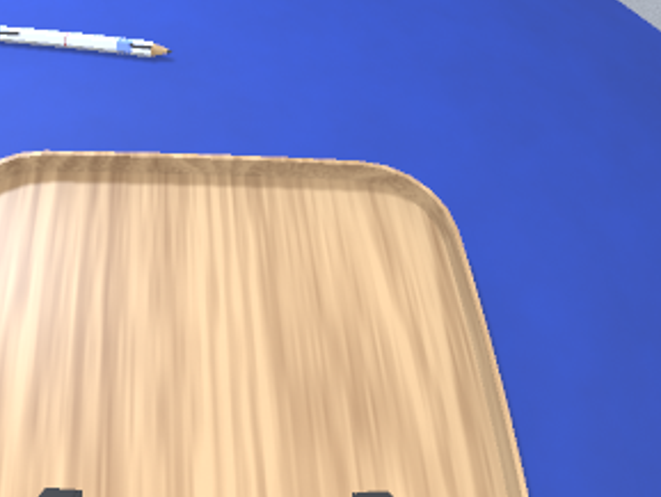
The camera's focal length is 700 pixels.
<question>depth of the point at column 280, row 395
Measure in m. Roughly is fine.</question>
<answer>0.27</answer>
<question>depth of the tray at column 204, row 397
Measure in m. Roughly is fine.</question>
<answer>0.26</answer>
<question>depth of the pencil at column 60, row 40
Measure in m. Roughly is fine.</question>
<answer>0.37</answer>
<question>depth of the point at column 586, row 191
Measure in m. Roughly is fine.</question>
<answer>0.39</answer>
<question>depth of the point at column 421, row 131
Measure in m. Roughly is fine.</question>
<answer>0.39</answer>
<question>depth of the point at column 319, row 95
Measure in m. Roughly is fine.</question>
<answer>0.39</answer>
